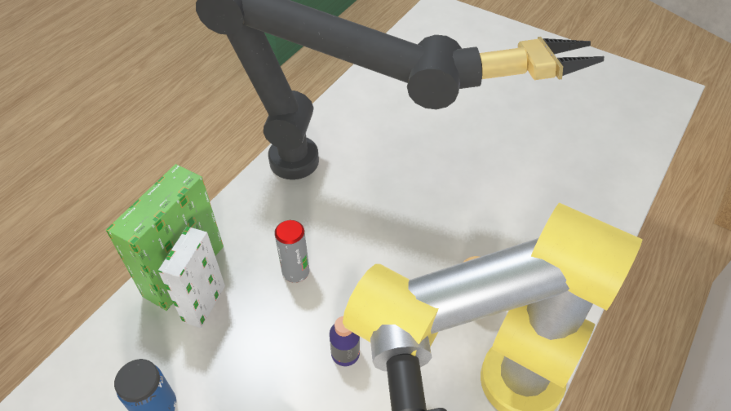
Input: i need the depth for the box at (162, 228)
Output: That's 1017 millimetres.
Input: How far does the camera sit from the can at (292, 250)?
Output: It's about 1082 millimetres away.
Input: Which is closest to the camera between pixel (681, 360) and the jar at (143, 387)?
Output: That would be the jar at (143, 387).
Input: What's the depth of the bottle at (343, 344) in this frame?
Output: The depth is 1003 millimetres.
Input: Nearer to camera: pixel (277, 214), or pixel (373, 285)?
Output: That's pixel (373, 285).
Input: How much further away from here is pixel (31, 251) than pixel (304, 244)?
Output: Pixel (31, 251) is 931 millimetres farther back.
